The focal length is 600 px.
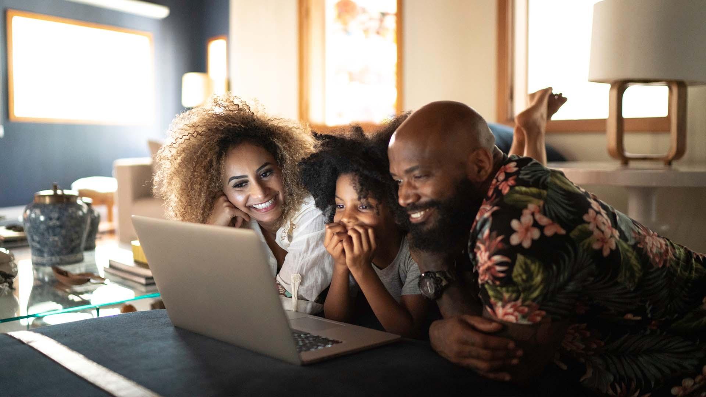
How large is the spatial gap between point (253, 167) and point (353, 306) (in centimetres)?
50

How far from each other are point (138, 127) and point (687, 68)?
6646 mm

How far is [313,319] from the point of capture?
125 cm

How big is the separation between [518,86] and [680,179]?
6.18 ft

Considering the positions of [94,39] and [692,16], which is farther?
[94,39]

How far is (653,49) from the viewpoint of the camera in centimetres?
231

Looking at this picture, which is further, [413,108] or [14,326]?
[413,108]

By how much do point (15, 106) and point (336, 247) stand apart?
6508 millimetres

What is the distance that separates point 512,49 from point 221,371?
344 centimetres

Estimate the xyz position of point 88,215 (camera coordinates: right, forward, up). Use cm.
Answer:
(-103, 234, -7)

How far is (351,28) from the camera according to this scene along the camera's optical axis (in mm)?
5145

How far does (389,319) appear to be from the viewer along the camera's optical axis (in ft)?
4.02

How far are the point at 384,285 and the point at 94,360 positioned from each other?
2.02 feet

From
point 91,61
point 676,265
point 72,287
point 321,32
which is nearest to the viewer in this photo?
point 676,265

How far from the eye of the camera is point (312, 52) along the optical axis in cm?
541

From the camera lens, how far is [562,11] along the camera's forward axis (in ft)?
11.9

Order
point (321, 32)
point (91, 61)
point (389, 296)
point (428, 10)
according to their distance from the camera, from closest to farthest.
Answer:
point (389, 296) < point (428, 10) < point (321, 32) < point (91, 61)

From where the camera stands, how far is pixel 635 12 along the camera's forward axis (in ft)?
7.59

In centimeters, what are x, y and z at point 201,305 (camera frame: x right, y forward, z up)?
(-27, 108, -19)

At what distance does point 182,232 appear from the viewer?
1.01 meters

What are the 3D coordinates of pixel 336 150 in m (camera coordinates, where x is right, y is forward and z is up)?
(-0.04, 1.30, 0.10)

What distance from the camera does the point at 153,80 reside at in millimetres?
7711

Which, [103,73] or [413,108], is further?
[103,73]
